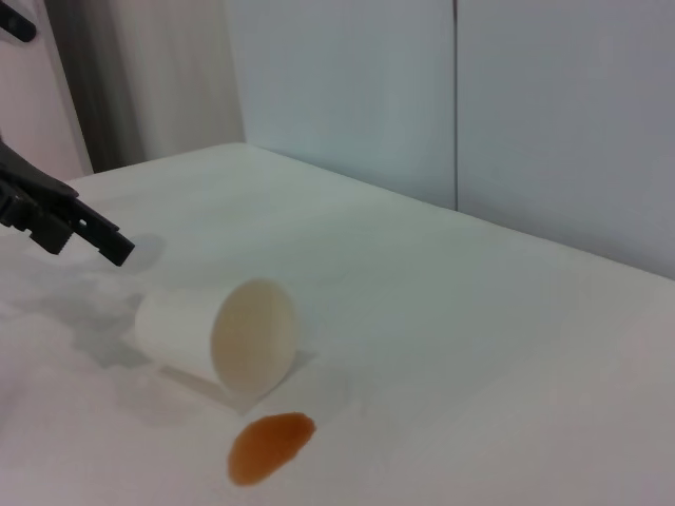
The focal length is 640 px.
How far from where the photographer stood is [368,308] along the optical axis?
47.7 cm

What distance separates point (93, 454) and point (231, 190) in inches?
17.61

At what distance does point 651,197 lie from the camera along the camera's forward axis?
18.70 inches

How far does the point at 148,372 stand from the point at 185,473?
10.6cm

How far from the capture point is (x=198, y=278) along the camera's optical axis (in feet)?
1.799

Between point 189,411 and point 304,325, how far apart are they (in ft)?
0.362

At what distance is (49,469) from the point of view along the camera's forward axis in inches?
13.57

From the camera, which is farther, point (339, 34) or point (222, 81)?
point (222, 81)

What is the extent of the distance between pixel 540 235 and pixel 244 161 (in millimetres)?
437

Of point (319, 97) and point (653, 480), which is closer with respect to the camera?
point (653, 480)

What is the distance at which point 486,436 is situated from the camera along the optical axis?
1.121ft

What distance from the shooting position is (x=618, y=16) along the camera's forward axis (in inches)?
17.59

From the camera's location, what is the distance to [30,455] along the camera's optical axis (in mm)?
357

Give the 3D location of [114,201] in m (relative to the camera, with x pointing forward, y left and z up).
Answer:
(0.754, 0.270, 0.062)

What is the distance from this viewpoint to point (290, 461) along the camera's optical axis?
13.23 inches

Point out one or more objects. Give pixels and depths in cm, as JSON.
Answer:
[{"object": "stain", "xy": [269, 447], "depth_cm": 34.7}]

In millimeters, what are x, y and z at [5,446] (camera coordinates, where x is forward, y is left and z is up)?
(365, 192, -109)

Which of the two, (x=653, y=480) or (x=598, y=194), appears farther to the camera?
(x=598, y=194)
